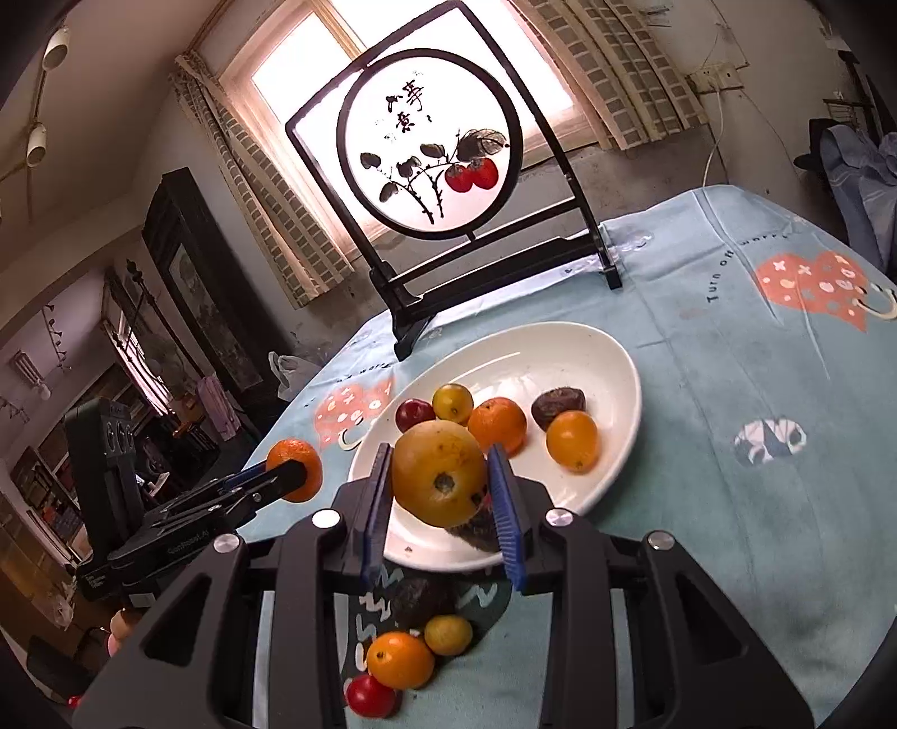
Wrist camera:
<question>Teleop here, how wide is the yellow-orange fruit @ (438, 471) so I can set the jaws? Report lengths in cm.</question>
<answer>Approximately 3.2 centimeters</answer>
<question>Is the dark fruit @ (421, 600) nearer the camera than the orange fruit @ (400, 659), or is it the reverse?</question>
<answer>The orange fruit</answer>
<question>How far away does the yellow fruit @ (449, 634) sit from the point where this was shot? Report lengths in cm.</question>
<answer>Approximately 14.5 centimeters</answer>
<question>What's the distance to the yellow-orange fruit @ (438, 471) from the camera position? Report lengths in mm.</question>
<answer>Approximately 107 millimeters</answer>
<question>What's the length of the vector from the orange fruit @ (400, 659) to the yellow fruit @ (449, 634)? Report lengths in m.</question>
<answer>Approximately 0.031 meters</answer>
